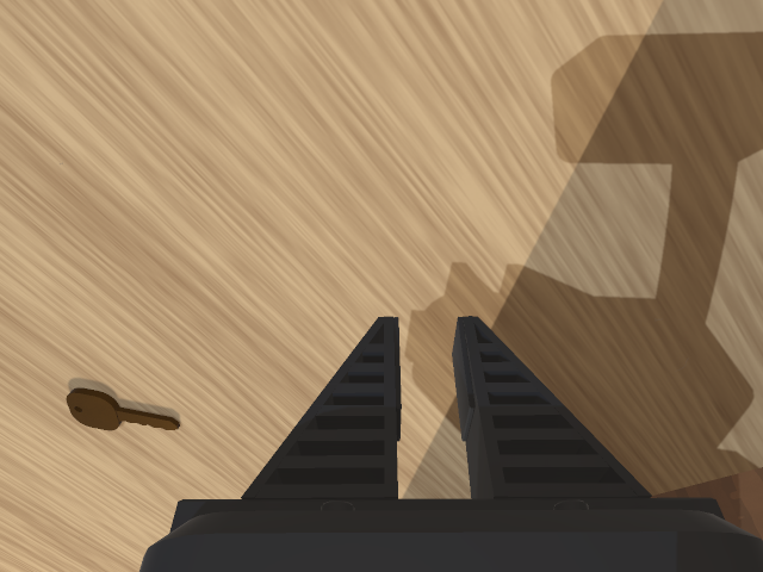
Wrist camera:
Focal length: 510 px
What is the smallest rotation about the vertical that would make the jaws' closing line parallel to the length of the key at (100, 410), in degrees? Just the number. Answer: 6
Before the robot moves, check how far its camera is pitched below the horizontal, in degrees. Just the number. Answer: 54
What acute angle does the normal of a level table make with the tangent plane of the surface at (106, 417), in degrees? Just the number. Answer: 90
